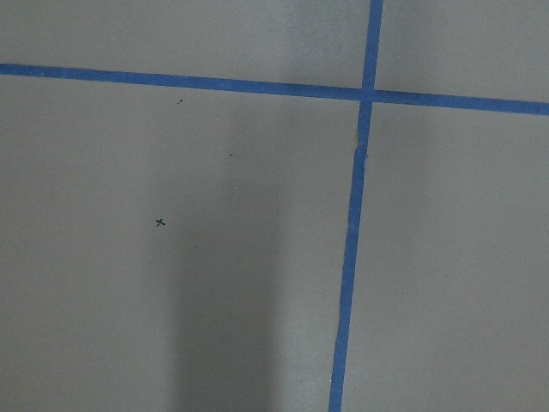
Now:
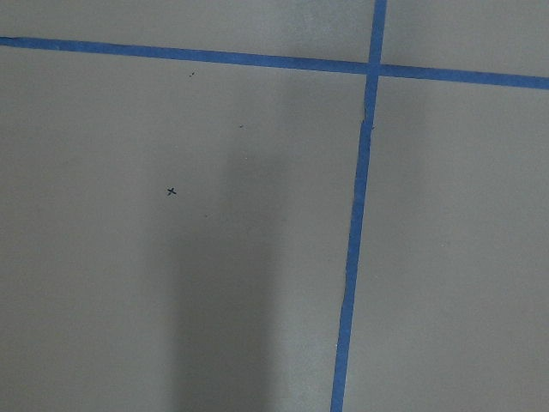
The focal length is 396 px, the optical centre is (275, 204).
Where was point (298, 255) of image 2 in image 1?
[290, 287]
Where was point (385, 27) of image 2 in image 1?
[379, 52]
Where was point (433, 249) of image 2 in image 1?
[430, 281]
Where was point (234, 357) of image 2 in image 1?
[226, 392]
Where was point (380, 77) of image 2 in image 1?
[374, 104]
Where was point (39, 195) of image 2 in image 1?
[25, 225]
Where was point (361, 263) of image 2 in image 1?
[355, 295]
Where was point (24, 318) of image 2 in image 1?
[11, 352]
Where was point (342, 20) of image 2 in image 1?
[335, 44]
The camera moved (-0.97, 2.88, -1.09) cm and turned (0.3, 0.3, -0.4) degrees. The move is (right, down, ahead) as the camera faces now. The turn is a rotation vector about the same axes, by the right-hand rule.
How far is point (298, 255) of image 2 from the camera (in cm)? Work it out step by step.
In image 1: (290, 287)
Lens distortion: small
Without the rotation = (290, 287) rotated by (-0.3, -0.3, 0.4) degrees = (287, 289)
Shift in y = 289 - 255 = 34 px
Pixels from centre = 289 - 204 = 85 px
Depth = (focal length × move down - pixels from centre × move ahead) / shift = (396 × 2.88 - 85 × (-1.09)) / 34 = (1140.48 - (-92.65)) / 34 = 1233.13 / 34 = 36.3 cm
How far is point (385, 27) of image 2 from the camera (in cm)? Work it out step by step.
In image 1: (379, 52)
Lens distortion: small
Without the rotation = (379, 52) rotated by (-0.3, -0.3, 0.4) degrees = (378, 55)
Shift in y = 55 - 27 = 28 px
Pixels from centre = 55 - 204 = -149 px
Depth = (focal length × move down - pixels from centre × move ahead) / shift = (396 × 2.88 - (-149) × (-1.09)) / 28 = (1140.48 - 162.41) / 28 = 978.07 / 28 = 34.9 cm
